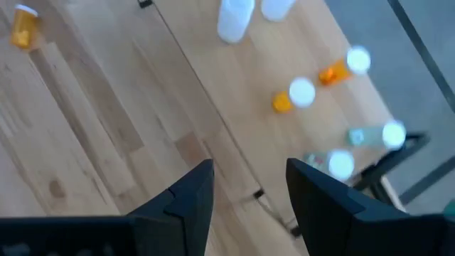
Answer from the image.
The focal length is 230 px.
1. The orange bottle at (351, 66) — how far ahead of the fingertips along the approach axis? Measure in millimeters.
140 mm more.
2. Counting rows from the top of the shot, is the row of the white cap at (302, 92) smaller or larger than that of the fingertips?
The row number is smaller for the white cap at (302, 92).
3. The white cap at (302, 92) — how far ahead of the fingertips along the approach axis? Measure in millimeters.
119 mm more.
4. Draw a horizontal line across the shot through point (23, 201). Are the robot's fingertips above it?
Yes.
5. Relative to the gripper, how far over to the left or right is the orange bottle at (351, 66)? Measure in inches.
Estimate: 4.3 in right.
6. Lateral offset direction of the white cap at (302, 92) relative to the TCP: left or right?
My answer: right.
